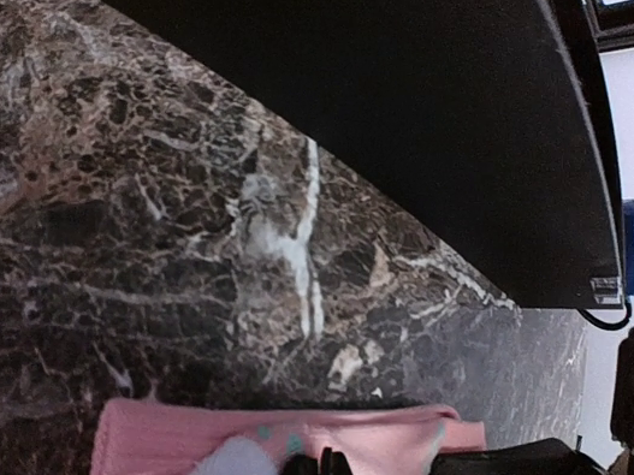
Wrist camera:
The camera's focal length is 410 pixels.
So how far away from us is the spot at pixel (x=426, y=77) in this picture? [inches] It's 3.3 inches away.
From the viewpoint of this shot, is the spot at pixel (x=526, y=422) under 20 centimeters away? nope
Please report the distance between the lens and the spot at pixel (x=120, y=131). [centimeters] 8.1 centimeters.
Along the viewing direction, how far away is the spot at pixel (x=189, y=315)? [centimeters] About 9.1 centimeters from the camera.
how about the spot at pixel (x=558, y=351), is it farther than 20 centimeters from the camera yep
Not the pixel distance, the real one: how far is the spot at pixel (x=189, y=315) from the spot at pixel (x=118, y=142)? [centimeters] Straight line: 4.2 centimeters.
